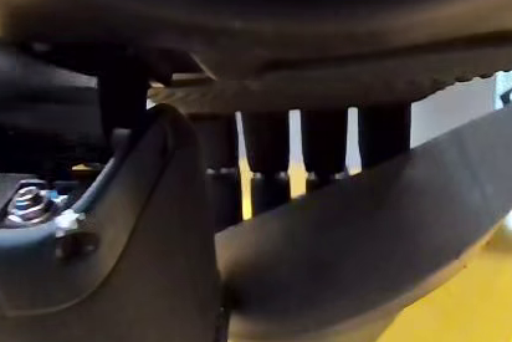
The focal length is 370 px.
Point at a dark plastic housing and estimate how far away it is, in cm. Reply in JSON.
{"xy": [404, 214], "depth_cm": 10.0}
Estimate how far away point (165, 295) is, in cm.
6.2
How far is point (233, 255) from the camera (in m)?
0.096
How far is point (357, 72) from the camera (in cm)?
6.6
